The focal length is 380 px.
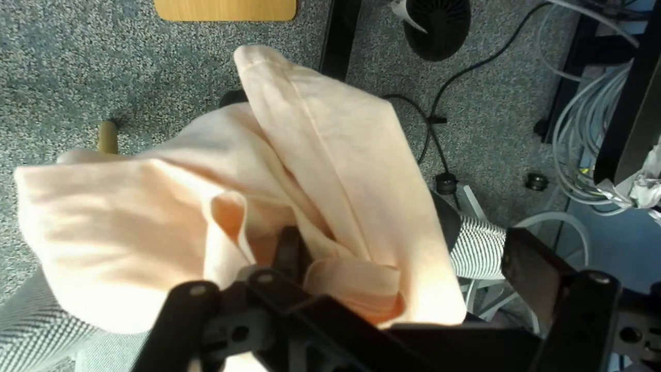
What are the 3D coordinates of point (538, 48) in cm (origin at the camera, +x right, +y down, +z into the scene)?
(65.5, -44.4, 120.7)

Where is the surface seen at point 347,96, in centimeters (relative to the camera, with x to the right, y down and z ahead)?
(0.7, -4.4, 18.4)

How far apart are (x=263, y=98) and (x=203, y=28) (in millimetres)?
792

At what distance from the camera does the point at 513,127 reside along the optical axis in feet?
4.18

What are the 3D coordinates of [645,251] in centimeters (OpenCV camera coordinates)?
(93.5, 19.1, 113.5)

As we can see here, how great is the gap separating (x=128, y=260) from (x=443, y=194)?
1.15m

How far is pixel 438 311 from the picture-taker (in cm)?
16.2

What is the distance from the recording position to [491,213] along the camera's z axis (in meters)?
1.35

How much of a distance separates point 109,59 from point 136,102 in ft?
0.33

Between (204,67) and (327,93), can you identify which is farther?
(204,67)

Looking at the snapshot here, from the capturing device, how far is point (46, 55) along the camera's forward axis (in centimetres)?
77.1

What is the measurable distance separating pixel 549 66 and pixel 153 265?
1397 millimetres

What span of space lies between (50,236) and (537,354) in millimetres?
169

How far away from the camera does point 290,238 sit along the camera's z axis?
14.4 cm

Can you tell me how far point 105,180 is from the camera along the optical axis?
160 mm

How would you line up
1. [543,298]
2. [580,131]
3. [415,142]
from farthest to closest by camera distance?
[415,142] > [580,131] > [543,298]

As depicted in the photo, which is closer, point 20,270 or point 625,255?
point 20,270

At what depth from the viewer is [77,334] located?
177 mm

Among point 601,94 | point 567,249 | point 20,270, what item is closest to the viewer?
point 601,94

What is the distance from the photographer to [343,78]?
3.128ft

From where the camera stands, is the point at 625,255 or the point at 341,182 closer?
the point at 341,182

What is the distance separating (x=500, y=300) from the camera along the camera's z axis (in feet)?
3.69

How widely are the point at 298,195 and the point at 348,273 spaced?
0.04m
